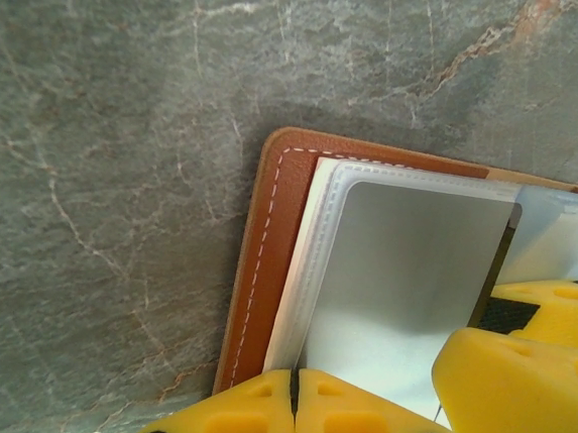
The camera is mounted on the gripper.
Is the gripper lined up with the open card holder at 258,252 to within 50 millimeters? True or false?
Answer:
True
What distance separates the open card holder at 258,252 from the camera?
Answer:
~78 millimeters
